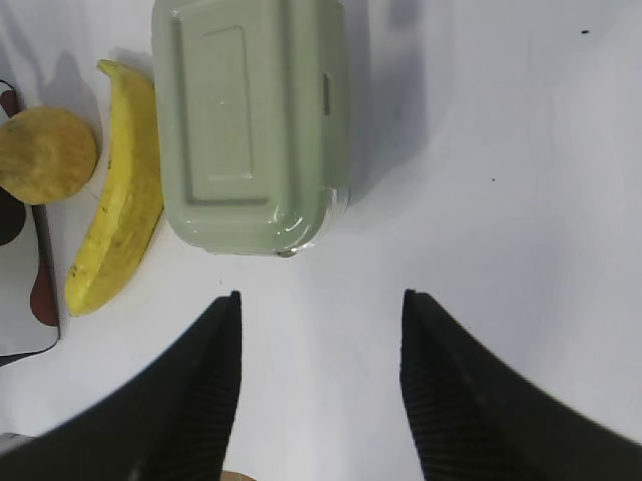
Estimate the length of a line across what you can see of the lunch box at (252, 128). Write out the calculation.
Real size ≈ 10.1 cm
Opposite edges: (158, 128), (349, 128)
Size in the image = 349 − 158 = 191 px
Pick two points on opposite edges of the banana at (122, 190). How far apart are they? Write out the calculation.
Real size ≈ 16.9 cm
Opposite edges: (106, 302), (140, 70)
Size in the image = √((140 − 106)² + (302 − 70)²) = 234 px
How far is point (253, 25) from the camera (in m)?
0.22
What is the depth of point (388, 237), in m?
0.27
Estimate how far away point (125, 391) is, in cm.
7.7
